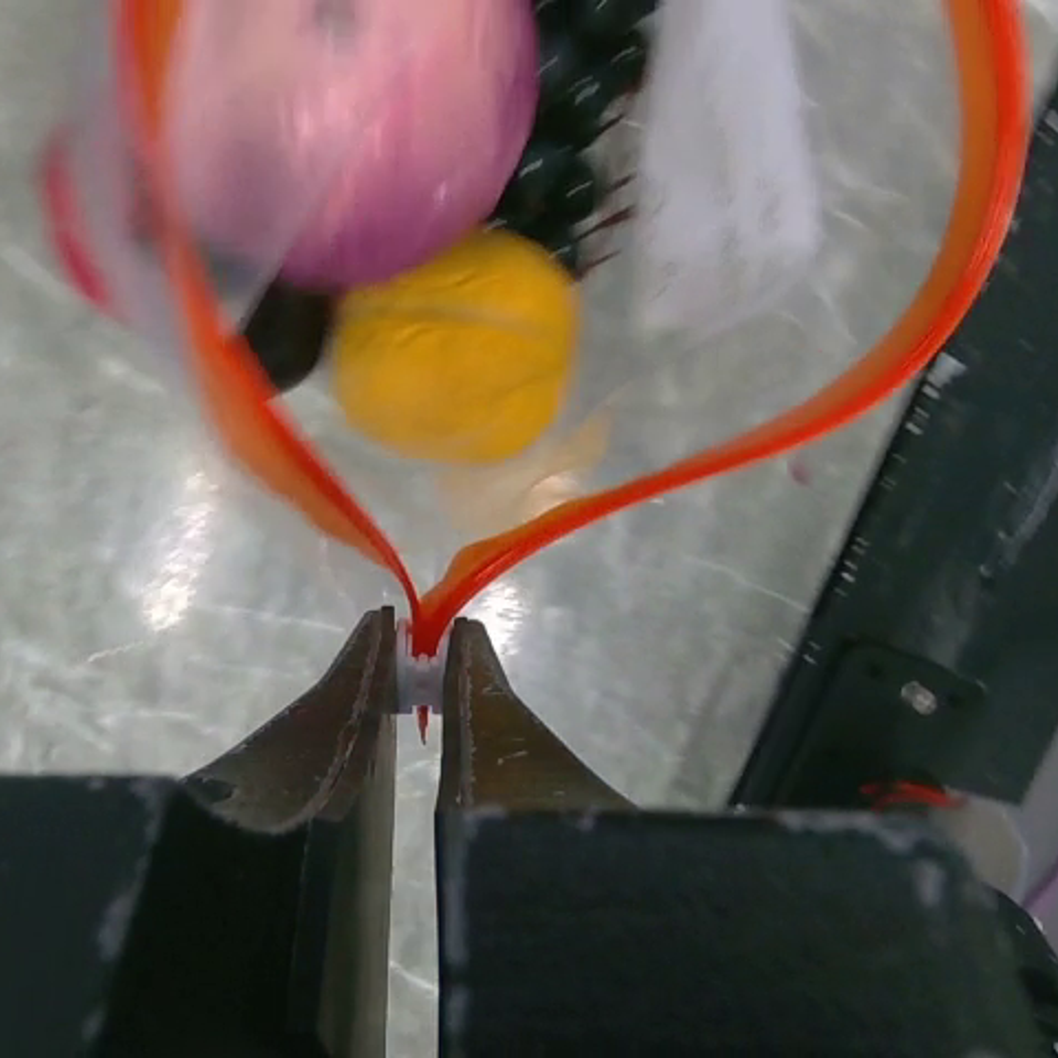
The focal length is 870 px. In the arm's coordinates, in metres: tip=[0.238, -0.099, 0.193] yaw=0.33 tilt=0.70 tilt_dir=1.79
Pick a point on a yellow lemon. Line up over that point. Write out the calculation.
Yellow lemon: at (452, 353)
Going straight down, the gripper lands at: (410, 491)
Offset right in the picture ≈ 0.010 m
Offset up in the picture ≈ 0.050 m
Picture right, in the arm's axes = (cos(yaw), sin(yaw)) = (cos(0.33), sin(0.33)) = (0.946, 0.324)
Picture up, in the arm's axes = (-sin(yaw), cos(yaw)) = (-0.324, 0.946)
Move = offset right · picture right + offset up · picture up = 0.010 · (0.946, 0.324) + 0.050 · (-0.324, 0.946) = (-0.007, 0.051) m
Goal = tip + move = (0.238, -0.099) + (-0.007, 0.051) = (0.231, -0.048) m
Length of the move = √((-0.007)² + 0.051²) = 0.051 m
Lined up before the move (within 0.02 m)? 0.051 ≥ 0.02, so no
